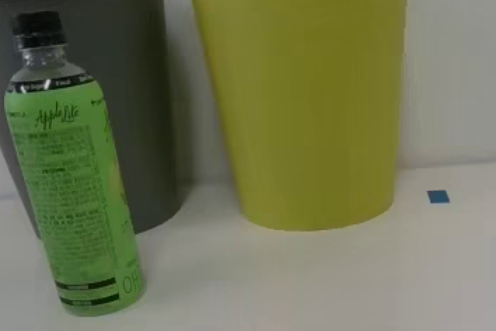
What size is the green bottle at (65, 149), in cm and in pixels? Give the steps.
Actual size ≈ 20.3 cm
Edges: (31, 13), (106, 312)
Size in the image = √((106 - 31)² + (312 - 13)²) = 308 px
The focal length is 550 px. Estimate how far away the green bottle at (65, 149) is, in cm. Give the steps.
Depth = focal length × actual size / size in the image = 550 × 20.3 / 308 = 36.2 cm
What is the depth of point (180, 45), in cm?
60.8
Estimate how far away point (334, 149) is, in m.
0.475
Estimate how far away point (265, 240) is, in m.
0.500
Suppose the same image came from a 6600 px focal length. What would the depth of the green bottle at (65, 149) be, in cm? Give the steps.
Depth = focal length × actual size / size in the image = 6600 × 20.3 / 308 = 435.0 cm
